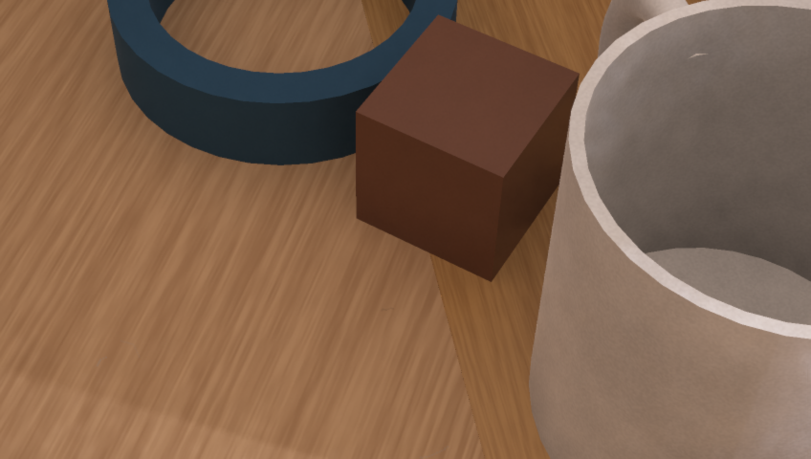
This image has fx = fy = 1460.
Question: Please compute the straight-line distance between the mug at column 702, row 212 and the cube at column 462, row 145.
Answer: about 6.5 cm

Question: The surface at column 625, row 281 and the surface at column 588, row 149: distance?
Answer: about 5.0 cm

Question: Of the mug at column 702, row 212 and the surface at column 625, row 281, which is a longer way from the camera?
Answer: the mug at column 702, row 212

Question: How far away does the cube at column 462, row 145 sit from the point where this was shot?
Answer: about 34.7 cm

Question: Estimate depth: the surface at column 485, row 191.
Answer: about 34.8 cm

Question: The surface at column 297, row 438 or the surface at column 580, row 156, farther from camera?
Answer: the surface at column 297, row 438

